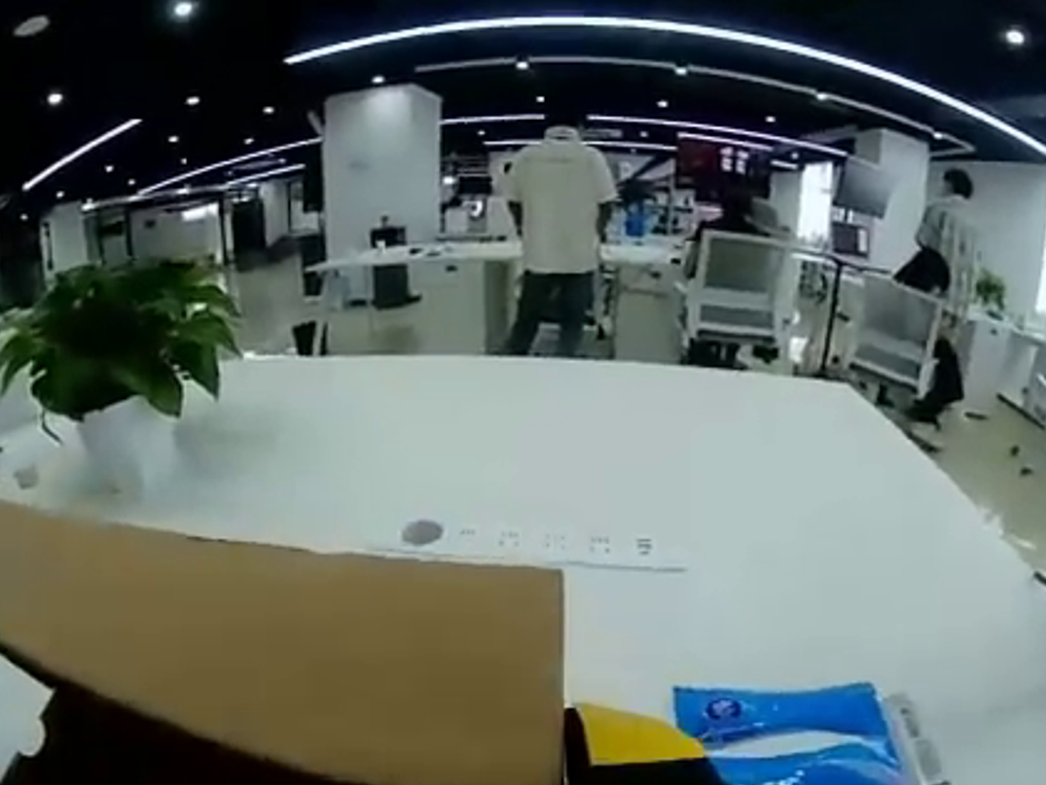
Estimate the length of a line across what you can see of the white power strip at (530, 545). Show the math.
Actual size: about 27.4 cm
Endpoints: (391, 537), (679, 555)
Size in the image = sqrt((679 - 391)^2 + (555 - 537)^2) = 289 px
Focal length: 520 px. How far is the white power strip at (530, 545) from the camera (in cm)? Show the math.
Distance = focal length * actual size / size in the image = 520 * 27.4 / 289 = 49.3 cm
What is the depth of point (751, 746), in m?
0.228
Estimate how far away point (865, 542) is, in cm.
48.1
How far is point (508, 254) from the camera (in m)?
3.028
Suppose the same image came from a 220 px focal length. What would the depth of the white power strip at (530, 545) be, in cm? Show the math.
Distance = focal length * actual size / size in the image = 220 * 27.4 / 289 = 20.9 cm
